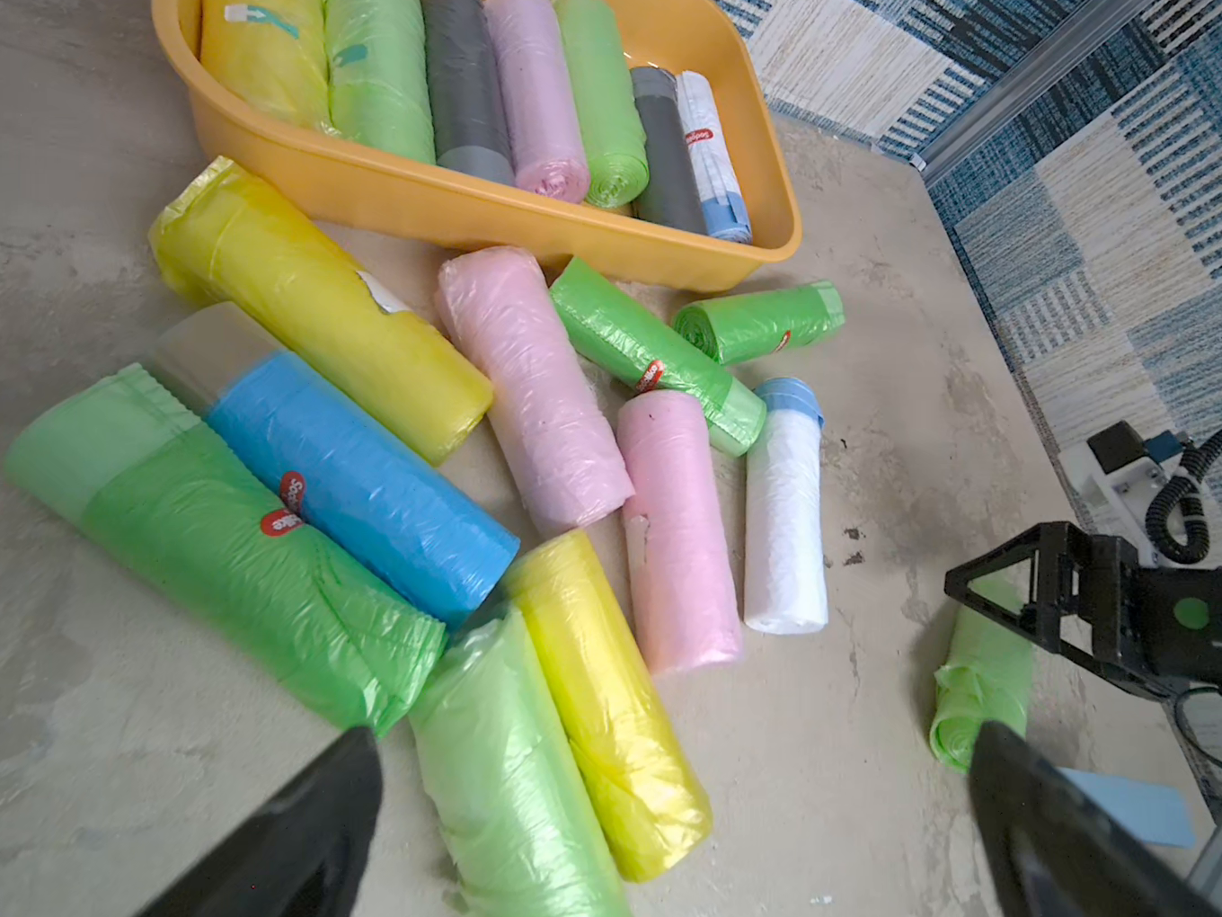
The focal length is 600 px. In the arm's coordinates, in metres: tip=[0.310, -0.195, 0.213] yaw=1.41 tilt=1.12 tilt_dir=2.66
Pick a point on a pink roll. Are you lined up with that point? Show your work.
Pink roll: at (675, 539)
Spot straight below the gripper: (433, 779)
Gap right in the picture ≈ 0.092 m
Gap up in the picture ≈ 0.096 m
Picture right, in the arm's axes = (cos(yaw), sin(yaw)) = (cos(1.41), sin(1.41)) = (0.160, 0.987)
Picture up, in the arm's axes = (-sin(yaw), cos(yaw)) = (-0.987, 0.160)
Move = gap right · picture right + gap up · picture up = 0.092 · (0.160, 0.987) + 0.096 · (-0.987, 0.160) = (-0.080, 0.106) m
New position = tip + move = (0.310, -0.195) + (-0.080, 0.106) = (0.230, -0.089) m
Distance to move = √((-0.080)² + 0.106²) = 0.133 m
Lined up (within 0.02 m)? 0.133 ≥ 0.02, so no
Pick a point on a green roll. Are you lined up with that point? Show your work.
Green roll: at (621, 337)
Spot straight below the gripper: (433, 779)
Gap right in the picture ≈ 0.058 m
Gap up in the picture ≈ 0.199 m
Picture right, in the arm's axes = (cos(yaw), sin(yaw)) = (cos(1.41), sin(1.41)) = (0.160, 0.987)
Picture up, in the arm's axes = (-sin(yaw), cos(yaw)) = (-0.987, 0.160)
Move = gap right · picture right + gap up · picture up = 0.058 · (0.160, 0.987) + 0.199 · (-0.987, 0.160) = (-0.187, 0.089) m
New position = tip + move = (0.310, -0.195) + (-0.187, 0.089) = (0.123, -0.106) m
Distance to move = √((-0.187)² + 0.089²) = 0.207 m
Lined up (within 0.02 m)? 0.207 ≥ 0.02, so no
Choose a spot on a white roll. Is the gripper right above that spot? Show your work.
White roll: at (783, 491)
Spot straight below the gripper: (433, 779)
Gap right in the picture ≈ 0.169 m
Gap up in the picture ≈ 0.140 m
Picture right, in the arm's axes = (cos(yaw), sin(yaw)) = (cos(1.41), sin(1.41)) = (0.160, 0.987)
Picture up, in the arm's axes = (-sin(yaw), cos(yaw)) = (-0.987, 0.160)
Move = gap right · picture right + gap up · picture up = 0.169 · (0.160, 0.987) + 0.140 · (-0.987, 0.160) = (-0.111, 0.189) m
New position = tip + move = (0.310, -0.195) + (-0.111, 0.189) = (0.199, -0.006) m
Distance to move = √((-0.111)² + 0.189²) = 0.219 m
Lined up (within 0.02 m)? 0.219 ≥ 0.02, so no
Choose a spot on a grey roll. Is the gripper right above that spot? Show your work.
Grey roll: at (471, 135)
Spot straight below the gripper: (433, 779)
Gap right in the picture ≈ -0.042 m, ignoring height (the point only appears right of the landing spot because of the viewpoint)
Gap up in the picture ≈ 0.272 m
Picture right, in the arm's axes = (cos(yaw), sin(yaw)) = (cos(1.41), sin(1.41)) = (0.160, 0.987)
Picture up, in the arm's axes = (-sin(yaw), cos(yaw)) = (-0.987, 0.160)
Move = gap right · picture right + gap up · picture up = -0.042 · (0.160, 0.987) + 0.272 · (-0.987, 0.160) = (-0.275, 0.002) m
New position = tip + move = (0.310, -0.195) + (-0.275, 0.002) = (0.035, -0.193) m
Distance to move = √((-0.275)² + 0.002²) = 0.275 m
Lined up (within 0.02 m)? 0.275 ≥ 0.02, so no
